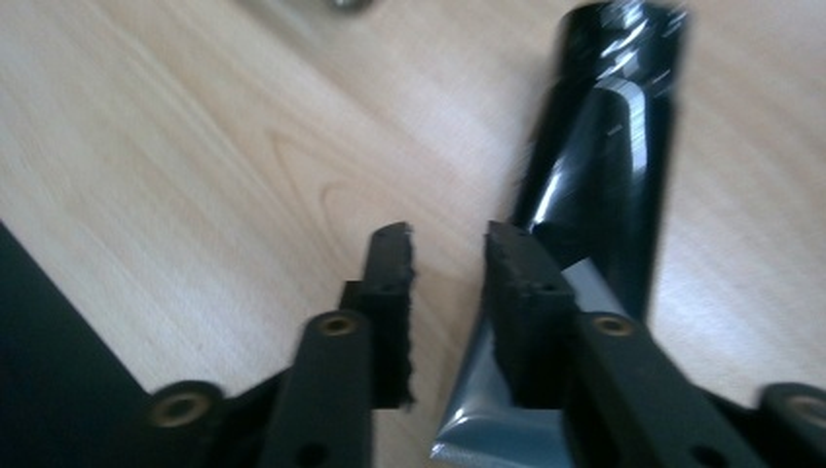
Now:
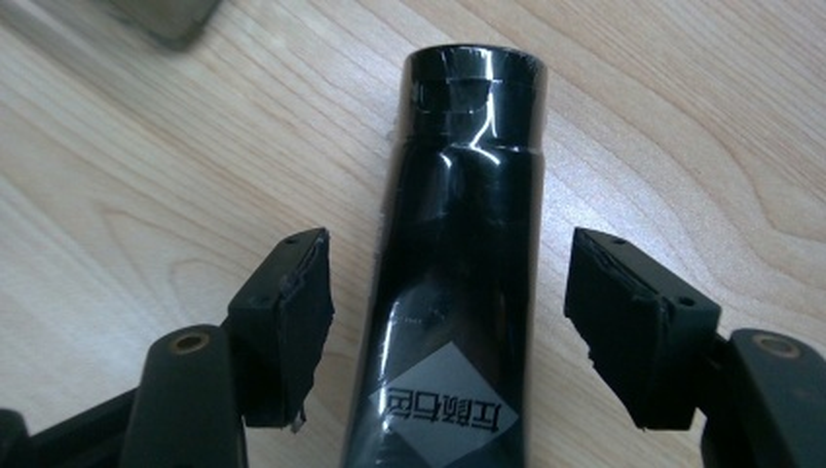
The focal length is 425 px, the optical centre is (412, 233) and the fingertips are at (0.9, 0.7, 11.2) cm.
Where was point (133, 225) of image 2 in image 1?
[296, 151]
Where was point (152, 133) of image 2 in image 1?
[324, 75]
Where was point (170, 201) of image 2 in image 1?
[329, 134]
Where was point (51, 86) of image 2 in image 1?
[248, 34]
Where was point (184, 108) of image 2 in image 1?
[351, 57]
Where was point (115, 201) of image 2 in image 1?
[284, 131]
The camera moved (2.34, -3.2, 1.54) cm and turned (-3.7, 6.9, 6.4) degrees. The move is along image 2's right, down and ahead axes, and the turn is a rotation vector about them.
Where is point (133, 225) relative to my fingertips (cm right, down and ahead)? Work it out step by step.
In image 1: (296, 151)
Lens distortion: small
Without the rotation = (296, 151) rotated by (3.7, -6.9, -6.4) degrees = (226, 135)
Disparity in x = 226 - 133 = 93 px
Pixels from centre = 226 - 412 = -186 px
Depth = (focal length * move right - pixels from centre * move ahead) / disparity = (425 * 2.34 - (-186) * 1.54) / 93 = (994.5 - (-286.44)) / 93 = 1280.94 / 93 = 13.8 cm
Right of the camera = (x - centre x) * depth / focal length = (133 - 412) * 13.8 / 425 = -9.1 cm
Down from the camera = (y - centre y) * depth / focal length = (225 - 233) * 13.8 / 425 = -0.3 cm
From the fingertips = (right, down, depth) - fingertips = (-9.1, -0.3, 13.8) - (0.9, 0.7, 11.2) = (-10.0, -1.0, 2.6) cm
Between the fingers? no
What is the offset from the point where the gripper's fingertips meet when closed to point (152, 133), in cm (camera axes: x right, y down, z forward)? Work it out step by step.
In image 1: (324, 75)
Lens distortion: small
Without the rotation = (324, 75) rotated by (3.7, -6.9, -6.4) degrees = (246, 51)
Disparity in x = 246 - 152 = 94 px
Pixels from centre = 246 - 412 = -166 px
Depth = (focal length * move right - pixels from centre * move ahead) / disparity = (425 * 2.34 - (-166) * 1.54) / 94 = (994.5 - (-255.64)) / 94 = 1250.14 / 94 = 13.3 cm
Right of the camera = (x - centre x) * depth / focal length = (152 - 412) * 13.3 / 425 = -8.1 cm
Down from the camera = (y - centre y) * depth / focal length = (133 - 233) * 13.3 / 425 = -3.1 cm
From the fingertips = (right, down, depth) - fingertips = (-8.1, -3.1, 13.3) - (0.9, 0.7, 11.2) = (-9.0, -3.8, 2.1) cm
Between the fingers? no
